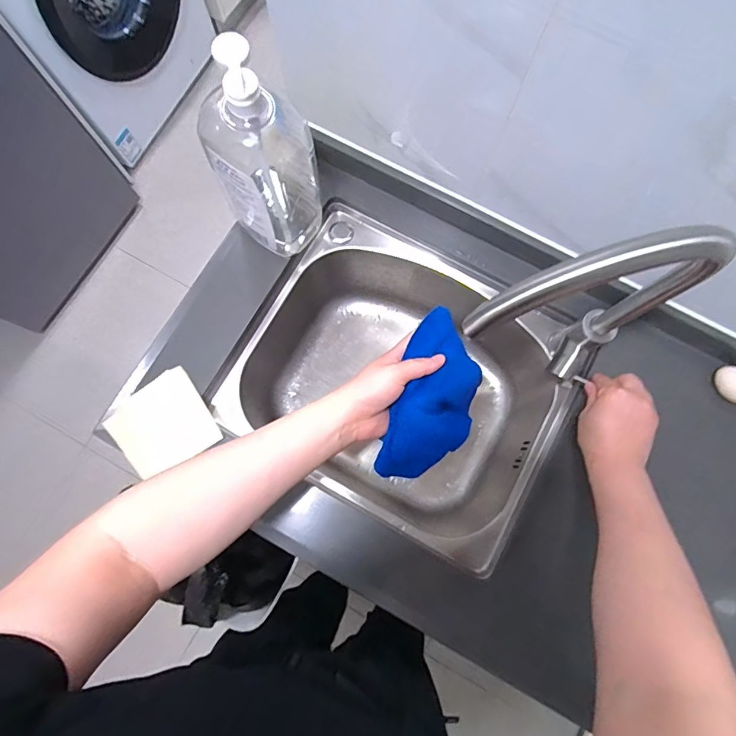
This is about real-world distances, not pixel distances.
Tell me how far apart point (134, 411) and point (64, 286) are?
4.261ft

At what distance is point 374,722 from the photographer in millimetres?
426

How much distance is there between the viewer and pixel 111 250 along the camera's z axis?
1.570 meters

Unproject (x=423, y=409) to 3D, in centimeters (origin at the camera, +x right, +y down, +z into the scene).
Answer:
(5.7, 4.3, 46.0)

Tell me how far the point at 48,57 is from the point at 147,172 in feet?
1.522

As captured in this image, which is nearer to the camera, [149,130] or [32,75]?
[32,75]

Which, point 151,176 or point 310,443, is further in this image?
point 151,176

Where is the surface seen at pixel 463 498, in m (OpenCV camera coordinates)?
(0.162, 0.223, 0.769)

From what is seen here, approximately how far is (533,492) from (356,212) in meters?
0.506

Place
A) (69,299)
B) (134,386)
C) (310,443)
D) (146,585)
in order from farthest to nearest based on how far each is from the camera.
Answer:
(69,299), (134,386), (310,443), (146,585)

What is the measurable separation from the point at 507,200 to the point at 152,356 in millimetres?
735

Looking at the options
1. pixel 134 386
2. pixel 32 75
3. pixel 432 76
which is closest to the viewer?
pixel 134 386

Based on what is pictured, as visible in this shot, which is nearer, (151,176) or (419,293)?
(419,293)

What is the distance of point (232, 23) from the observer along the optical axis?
1.651 m

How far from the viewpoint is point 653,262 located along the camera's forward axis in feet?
0.977

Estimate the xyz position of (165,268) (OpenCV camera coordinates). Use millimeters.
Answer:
(-757, -370, 1679)

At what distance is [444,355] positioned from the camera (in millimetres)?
477

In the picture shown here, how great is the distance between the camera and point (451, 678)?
852mm

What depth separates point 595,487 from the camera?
1.520ft

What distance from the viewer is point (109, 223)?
65.12 inches

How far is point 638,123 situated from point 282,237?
2.229 ft

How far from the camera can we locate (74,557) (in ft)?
1.019

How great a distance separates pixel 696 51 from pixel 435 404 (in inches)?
30.09
